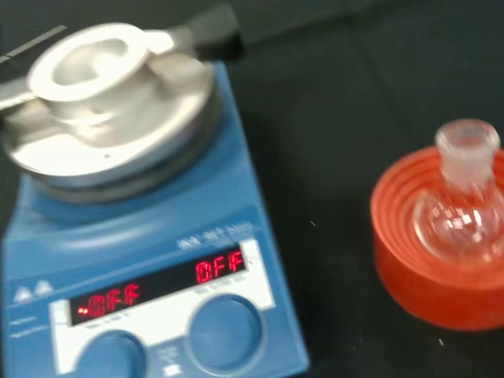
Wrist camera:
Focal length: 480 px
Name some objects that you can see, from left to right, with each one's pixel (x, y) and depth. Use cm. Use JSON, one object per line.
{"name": "blue hotplate stirrer", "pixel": [138, 242], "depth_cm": 28.2}
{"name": "red flask stand", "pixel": [430, 288], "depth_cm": 24.0}
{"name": "clear glass round-bottom flask", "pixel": [459, 220], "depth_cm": 24.9}

